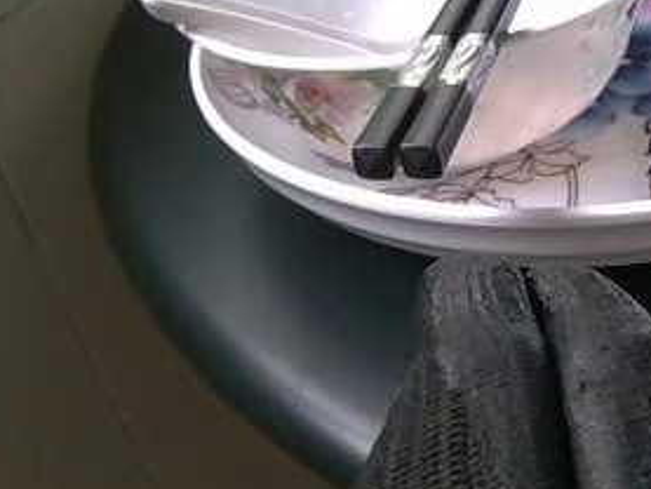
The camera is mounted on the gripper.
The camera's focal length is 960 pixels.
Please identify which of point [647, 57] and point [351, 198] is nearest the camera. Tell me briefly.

Depth-wise, of point [647, 57] and point [351, 198], the nearer is point [351, 198].

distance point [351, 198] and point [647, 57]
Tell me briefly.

Point [351, 198] and point [647, 57] sit about 12.2 cm from each other.

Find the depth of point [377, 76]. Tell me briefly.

The camera sees point [377, 76] at a depth of 19.7 cm.

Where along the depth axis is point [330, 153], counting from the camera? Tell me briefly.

Measured from the camera, point [330, 153] is 22.7 cm away.

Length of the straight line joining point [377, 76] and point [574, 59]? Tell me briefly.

The distance of point [377, 76] from point [574, 59] is about 4.7 cm.

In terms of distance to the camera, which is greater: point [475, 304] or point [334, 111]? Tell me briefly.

Comparing point [475, 304] with point [334, 111], the object at greater depth is point [334, 111].

